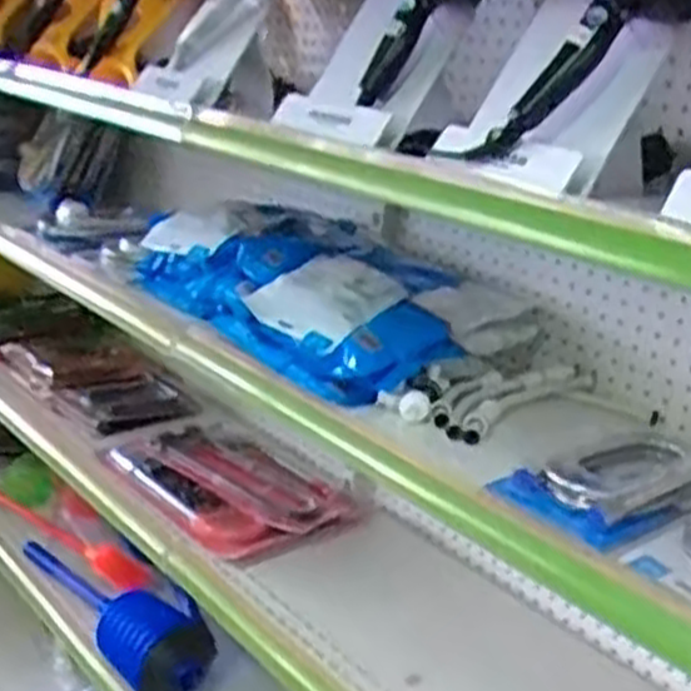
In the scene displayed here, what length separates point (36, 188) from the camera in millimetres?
2243

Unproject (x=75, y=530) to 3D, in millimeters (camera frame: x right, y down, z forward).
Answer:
(-620, 424, 2183)

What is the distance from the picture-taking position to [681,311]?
3.700ft

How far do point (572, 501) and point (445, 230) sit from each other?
2.098 ft

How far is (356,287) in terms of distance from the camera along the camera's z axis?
1.249m

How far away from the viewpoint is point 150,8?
154.3cm

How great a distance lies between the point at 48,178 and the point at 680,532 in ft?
5.588

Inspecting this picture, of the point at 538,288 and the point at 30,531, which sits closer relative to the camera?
the point at 538,288

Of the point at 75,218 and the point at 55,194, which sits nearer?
the point at 75,218

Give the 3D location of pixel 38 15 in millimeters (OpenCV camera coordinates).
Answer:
(-576, -618, 1739)

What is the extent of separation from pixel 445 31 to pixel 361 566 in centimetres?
82.2

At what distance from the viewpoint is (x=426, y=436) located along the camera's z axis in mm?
1086

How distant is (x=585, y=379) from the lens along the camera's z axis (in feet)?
4.152

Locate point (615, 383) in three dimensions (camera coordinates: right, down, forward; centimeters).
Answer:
(35.3, 5.0, 124.3)

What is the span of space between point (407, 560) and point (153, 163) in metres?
0.824

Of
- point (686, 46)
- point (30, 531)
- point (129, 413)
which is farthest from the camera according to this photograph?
point (30, 531)

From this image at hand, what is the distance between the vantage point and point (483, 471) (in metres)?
1.050

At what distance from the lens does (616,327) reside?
3.970 ft

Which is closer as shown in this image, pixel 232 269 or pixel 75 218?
pixel 232 269

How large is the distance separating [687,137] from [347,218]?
59.5cm

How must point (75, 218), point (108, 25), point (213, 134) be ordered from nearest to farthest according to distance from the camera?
1. point (213, 134)
2. point (108, 25)
3. point (75, 218)

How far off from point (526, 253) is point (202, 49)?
0.554 meters

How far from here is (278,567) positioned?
58.53 inches
